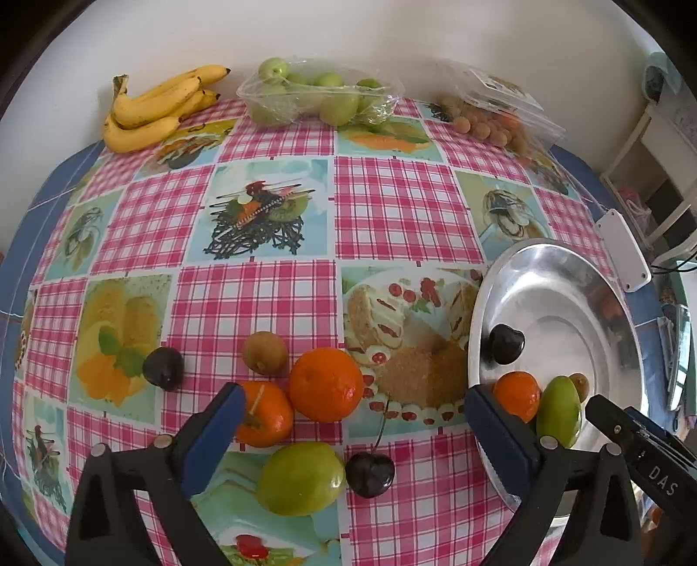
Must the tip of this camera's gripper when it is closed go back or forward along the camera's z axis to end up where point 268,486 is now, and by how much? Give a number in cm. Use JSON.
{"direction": "back", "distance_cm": 2.5}

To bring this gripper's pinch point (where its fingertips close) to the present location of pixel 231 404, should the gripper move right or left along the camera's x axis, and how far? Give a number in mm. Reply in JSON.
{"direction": "left", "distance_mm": 47}

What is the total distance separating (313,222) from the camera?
0.667 feet

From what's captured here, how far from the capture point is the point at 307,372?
12.9cm

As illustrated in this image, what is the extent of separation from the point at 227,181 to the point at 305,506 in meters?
0.263

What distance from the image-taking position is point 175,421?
0.445 feet

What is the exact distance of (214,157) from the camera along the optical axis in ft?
0.748

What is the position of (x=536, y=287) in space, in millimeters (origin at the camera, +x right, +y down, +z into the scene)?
(162, -17, 197)

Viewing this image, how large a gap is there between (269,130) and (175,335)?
24.7 centimetres

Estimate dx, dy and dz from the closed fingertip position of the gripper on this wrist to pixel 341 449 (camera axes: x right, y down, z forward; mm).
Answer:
(-7, 50, 12)

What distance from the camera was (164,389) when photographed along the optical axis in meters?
0.132

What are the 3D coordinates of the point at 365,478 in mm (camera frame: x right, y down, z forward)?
(7, 90, 119)

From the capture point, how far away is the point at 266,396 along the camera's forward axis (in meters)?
0.123

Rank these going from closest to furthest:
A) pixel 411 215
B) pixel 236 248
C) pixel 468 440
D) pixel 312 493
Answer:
pixel 312 493, pixel 468 440, pixel 236 248, pixel 411 215

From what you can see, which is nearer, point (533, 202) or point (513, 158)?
point (533, 202)

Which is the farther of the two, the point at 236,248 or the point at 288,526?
the point at 236,248

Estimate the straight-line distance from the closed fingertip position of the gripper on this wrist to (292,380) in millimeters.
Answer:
31

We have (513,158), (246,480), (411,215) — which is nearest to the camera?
(246,480)

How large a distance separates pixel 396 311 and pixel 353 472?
0.106 metres

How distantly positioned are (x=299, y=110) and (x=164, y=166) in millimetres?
170

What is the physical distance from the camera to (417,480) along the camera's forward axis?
13.7 cm

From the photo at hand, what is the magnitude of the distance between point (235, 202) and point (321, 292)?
4.67 inches

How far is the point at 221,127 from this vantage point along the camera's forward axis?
0.852 ft

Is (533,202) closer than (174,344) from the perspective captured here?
No

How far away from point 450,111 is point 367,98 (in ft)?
0.522

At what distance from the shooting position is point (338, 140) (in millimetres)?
248

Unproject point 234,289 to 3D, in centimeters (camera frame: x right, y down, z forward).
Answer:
(-8.3, -1.2, 17.5)
